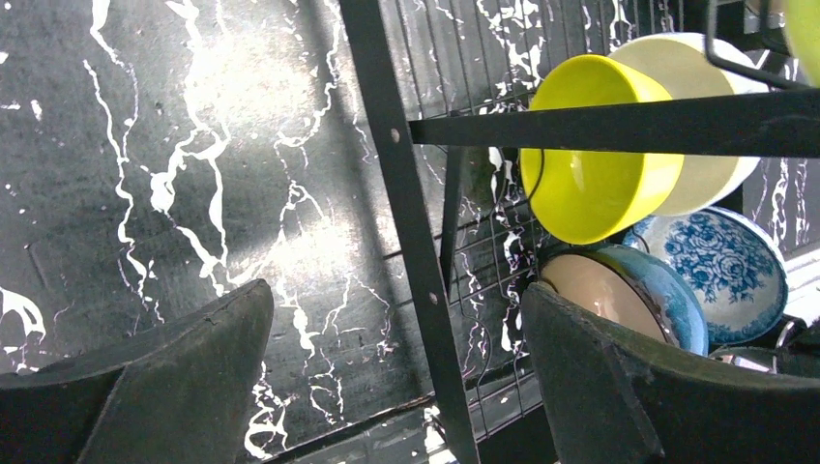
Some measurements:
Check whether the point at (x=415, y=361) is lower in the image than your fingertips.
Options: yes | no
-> yes
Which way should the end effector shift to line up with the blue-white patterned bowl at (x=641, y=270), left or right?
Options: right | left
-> right
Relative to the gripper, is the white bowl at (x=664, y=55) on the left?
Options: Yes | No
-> No
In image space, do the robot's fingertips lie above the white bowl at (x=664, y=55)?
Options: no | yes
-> no
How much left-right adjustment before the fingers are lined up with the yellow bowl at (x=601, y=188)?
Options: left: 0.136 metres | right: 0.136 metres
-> right: 0.136 metres
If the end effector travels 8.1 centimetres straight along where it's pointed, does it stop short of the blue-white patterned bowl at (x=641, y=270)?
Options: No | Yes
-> No
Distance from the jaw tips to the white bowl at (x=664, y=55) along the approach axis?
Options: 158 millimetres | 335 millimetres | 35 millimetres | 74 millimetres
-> 158 millimetres
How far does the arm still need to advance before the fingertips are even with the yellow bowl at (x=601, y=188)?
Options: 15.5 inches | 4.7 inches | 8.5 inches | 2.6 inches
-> 4.7 inches
